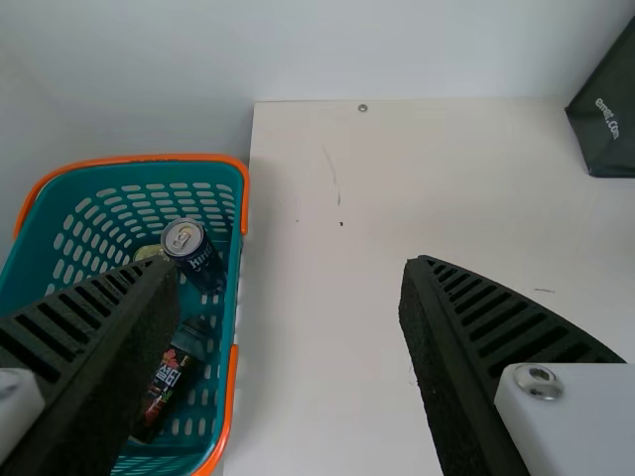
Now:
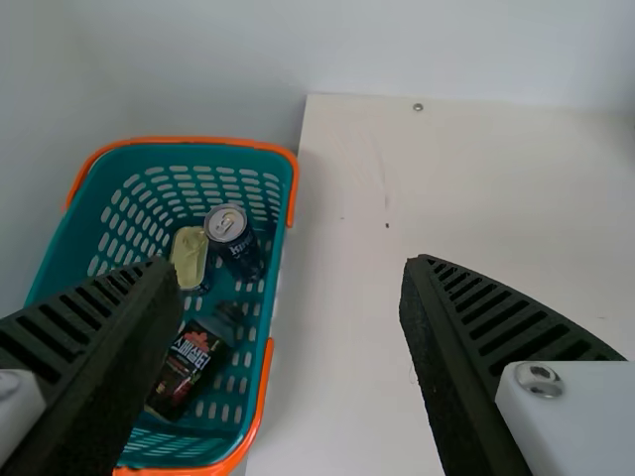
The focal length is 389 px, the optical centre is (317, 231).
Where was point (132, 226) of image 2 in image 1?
[88, 251]
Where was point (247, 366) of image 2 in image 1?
[218, 377]
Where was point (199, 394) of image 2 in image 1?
[173, 412]
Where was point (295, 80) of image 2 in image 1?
[240, 91]
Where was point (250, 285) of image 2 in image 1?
[216, 297]
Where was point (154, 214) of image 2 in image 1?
[110, 237]
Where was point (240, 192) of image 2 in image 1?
[197, 206]
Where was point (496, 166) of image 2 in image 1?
[440, 157]
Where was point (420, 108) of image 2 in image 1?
[364, 109]
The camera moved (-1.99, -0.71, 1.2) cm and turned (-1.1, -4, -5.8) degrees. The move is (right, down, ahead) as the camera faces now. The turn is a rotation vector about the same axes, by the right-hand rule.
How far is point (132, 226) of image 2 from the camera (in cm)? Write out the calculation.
Same point in image 1: (88, 251)
Lens distortion: small
Without the rotation = (88, 251) rotated by (1.1, 4, 5.8) degrees = (123, 222)
Parallax in x = 123 - 132 = -9 px, too small to triangulate
Depth by eye ≈ 54.9 cm
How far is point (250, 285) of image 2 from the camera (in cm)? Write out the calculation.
Same point in image 1: (216, 297)
Lens distortion: small
Without the rotation = (216, 297) rotated by (1.1, 4, 5.8) degrees = (239, 279)
Parallax in x = 239 - 250 = -11 px
Pixels from centre = 239 - 317 = -78 px
Depth = (focal length · move right - pixels from centre · move ahead) / parallax = (389 · (-1.99) - (-78) · 1.2) / (-11) = (-774.11 - (-93.6)) / (-11) = -680.51 / (-11) = 61.9 cm
